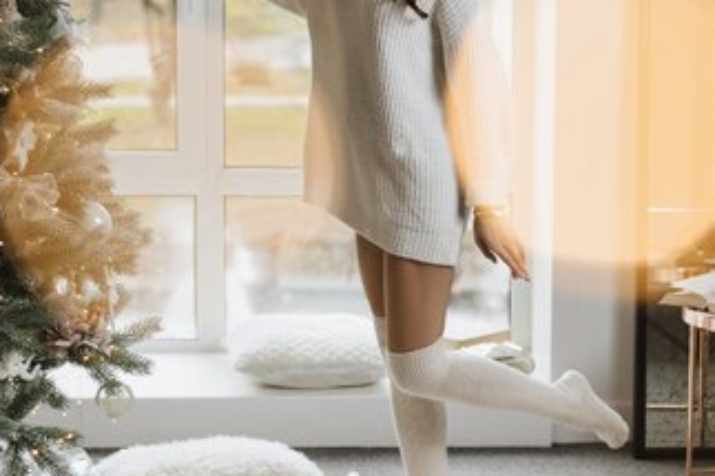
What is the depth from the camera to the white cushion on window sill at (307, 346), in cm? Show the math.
Opposite edges: (230, 351), (380, 351)
Physical span across the line of sight ≈ 37.5 cm
Span in pixels = 380 - 230 = 150 px
Focal length ≈ 1540 px
Depth = focal length · physical span / span in pixels = 1540 · 37.5 / 150 = 385.0 cm
